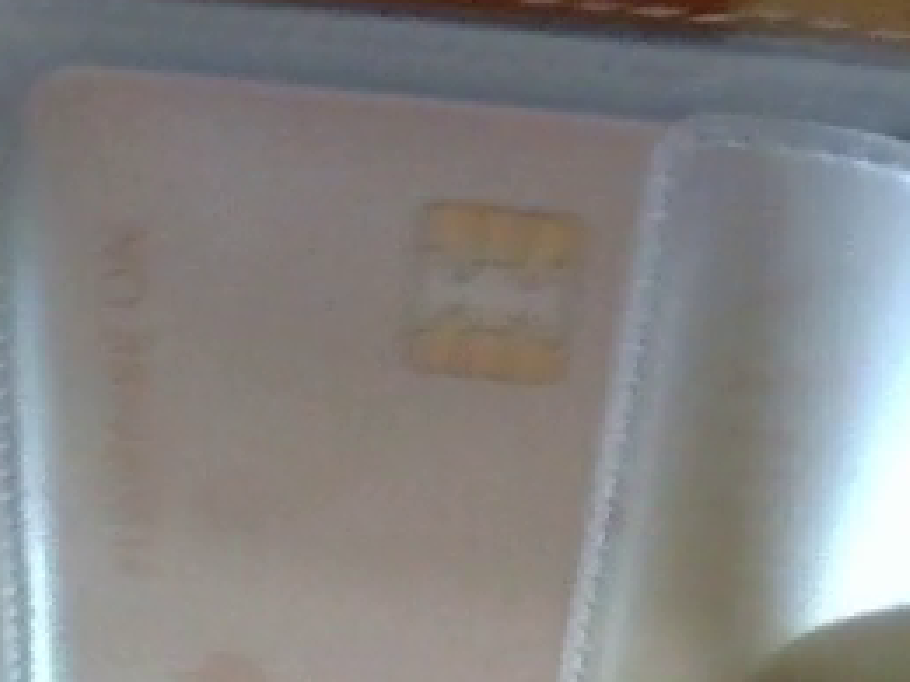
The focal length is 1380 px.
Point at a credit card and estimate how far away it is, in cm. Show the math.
Pixel: (292, 466)
Edge pixels: (28, 509), (565, 609)
Apparent size = sqrt((565 - 28)^2 + (609 - 509)^2) = 546 px
Real size ≈ 3.9 cm
Distance from the camera = focal length * real size / apparent size = 1380 * 3.9 / 546 = 9.9 cm
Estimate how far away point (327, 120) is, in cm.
8.1
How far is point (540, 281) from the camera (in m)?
0.08
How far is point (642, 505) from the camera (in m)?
0.09
